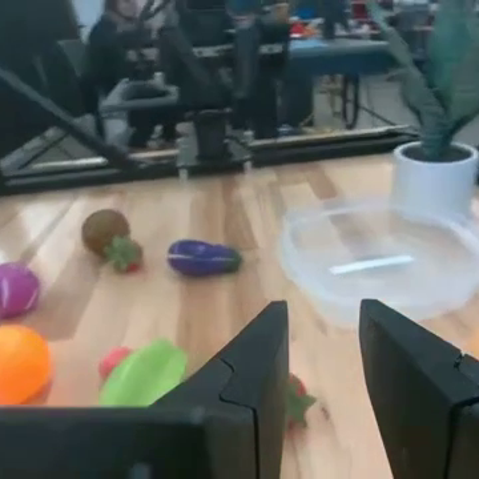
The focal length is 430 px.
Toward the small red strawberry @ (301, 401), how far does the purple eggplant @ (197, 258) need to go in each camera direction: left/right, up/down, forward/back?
right: 3.8 in, down: 3.2 in, back: 6.5 in
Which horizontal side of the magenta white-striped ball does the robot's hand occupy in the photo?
right
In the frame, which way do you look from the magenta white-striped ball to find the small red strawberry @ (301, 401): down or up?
down
